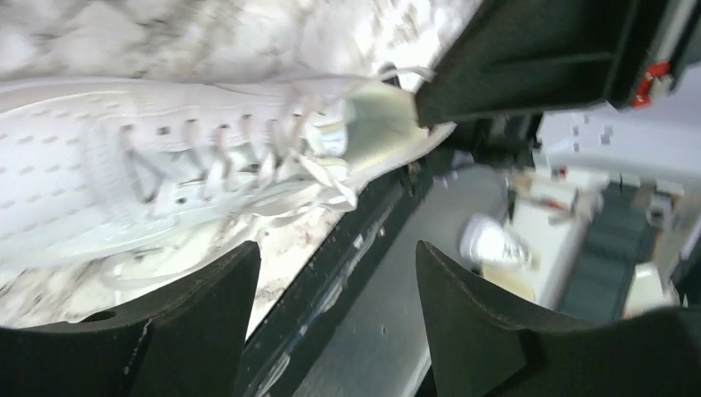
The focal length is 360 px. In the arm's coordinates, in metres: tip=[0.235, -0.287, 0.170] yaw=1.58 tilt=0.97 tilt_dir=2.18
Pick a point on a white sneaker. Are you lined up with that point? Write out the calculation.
White sneaker: pixel (140, 157)
Spot straight below the gripper: (223, 200)
Offset right in the picture ≈ -0.034 m
Offset up in the picture ≈ 0.030 m
Picture right, in the arm's axes = (cos(yaw), sin(yaw)) = (cos(1.58), sin(1.58)) = (-0.009, 1.000)
Picture up, in the arm's axes = (-sin(yaw), cos(yaw)) = (-1.000, -0.009)
Move = offset right × picture right + offset up × picture up = -0.034 × (-0.009, 1.000) + 0.030 × (-1.000, -0.009) = (-0.030, -0.034) m
Target = tip + move = (0.235, -0.287) + (-0.030, -0.034) = (0.205, -0.321) m
Length of the move = √((-0.030)² + (-0.034)²) = 0.045 m
Lined up (within 0.02 m)? 0.045 ≥ 0.02, so no
